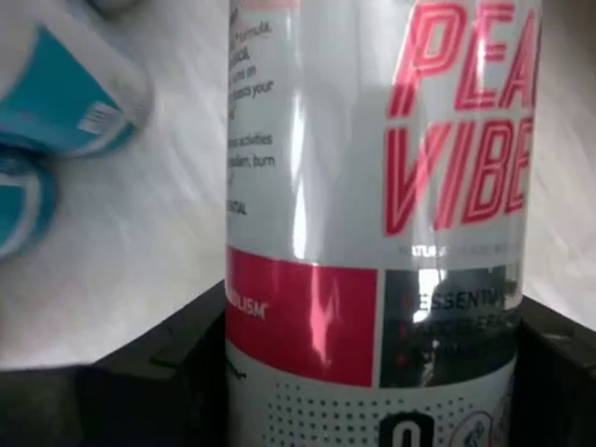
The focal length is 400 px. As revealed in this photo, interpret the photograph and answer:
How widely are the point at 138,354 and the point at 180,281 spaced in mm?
105

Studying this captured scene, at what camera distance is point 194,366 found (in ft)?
0.201

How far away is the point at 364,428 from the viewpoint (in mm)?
64

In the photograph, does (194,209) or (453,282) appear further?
(194,209)

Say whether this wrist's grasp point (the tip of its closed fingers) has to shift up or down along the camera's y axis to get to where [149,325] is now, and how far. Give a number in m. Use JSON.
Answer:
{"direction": "down", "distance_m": 0.023}

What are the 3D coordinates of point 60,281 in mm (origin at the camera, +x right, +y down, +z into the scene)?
(-96, 23, 167)

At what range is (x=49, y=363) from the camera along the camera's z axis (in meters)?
0.168

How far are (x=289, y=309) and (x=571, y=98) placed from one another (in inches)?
6.21

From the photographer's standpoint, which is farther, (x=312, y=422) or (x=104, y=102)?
(x=104, y=102)

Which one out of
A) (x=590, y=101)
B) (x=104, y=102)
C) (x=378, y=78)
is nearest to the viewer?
(x=378, y=78)

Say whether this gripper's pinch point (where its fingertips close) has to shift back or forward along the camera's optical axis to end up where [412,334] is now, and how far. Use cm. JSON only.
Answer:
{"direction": "back", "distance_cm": 4.6}

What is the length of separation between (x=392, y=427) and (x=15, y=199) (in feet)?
0.440

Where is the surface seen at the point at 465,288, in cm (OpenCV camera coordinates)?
(2.7, 1.0, 6.3)

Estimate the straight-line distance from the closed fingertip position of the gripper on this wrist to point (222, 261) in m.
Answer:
0.073

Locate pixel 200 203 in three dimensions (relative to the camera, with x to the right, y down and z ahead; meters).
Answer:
(-0.039, -0.008, 0.164)

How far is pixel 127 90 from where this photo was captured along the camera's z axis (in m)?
0.142

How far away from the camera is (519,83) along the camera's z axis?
0.063 meters

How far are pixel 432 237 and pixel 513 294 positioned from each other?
2.1 cm

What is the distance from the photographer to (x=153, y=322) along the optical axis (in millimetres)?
166

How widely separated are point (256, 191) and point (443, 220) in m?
0.032

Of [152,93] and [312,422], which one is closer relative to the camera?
[312,422]

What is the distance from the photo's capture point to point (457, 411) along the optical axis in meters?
0.064

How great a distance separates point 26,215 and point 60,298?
0.140 ft

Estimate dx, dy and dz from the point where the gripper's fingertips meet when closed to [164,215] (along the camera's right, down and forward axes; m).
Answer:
(-0.070, -0.022, 0.056)

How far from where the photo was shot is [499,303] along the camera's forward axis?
6.6 cm

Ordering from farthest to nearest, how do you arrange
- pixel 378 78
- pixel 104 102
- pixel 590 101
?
1. pixel 590 101
2. pixel 104 102
3. pixel 378 78

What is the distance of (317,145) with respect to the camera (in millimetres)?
63
